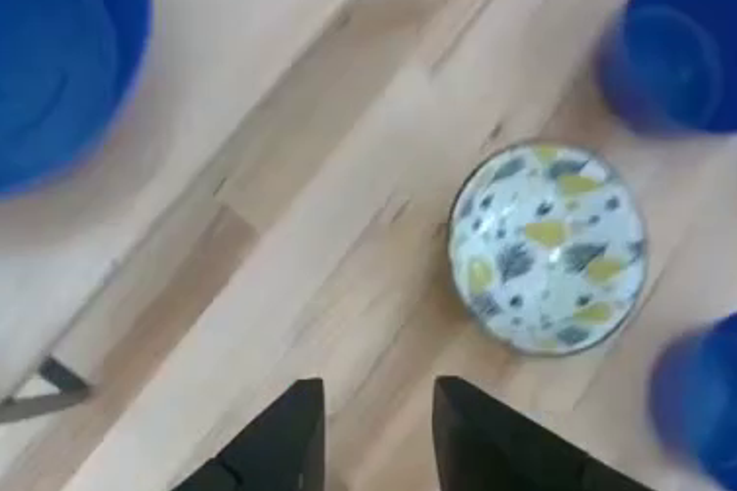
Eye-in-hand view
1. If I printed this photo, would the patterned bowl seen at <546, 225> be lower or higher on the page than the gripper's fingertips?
The patterned bowl seen at <546, 225> is higher in the photo.
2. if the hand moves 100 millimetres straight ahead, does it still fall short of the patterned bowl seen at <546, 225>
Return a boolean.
True
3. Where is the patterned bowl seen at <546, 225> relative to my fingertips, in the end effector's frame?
It's 130 millimetres right, 39 millimetres down and 304 millimetres forward in the gripper's frame.
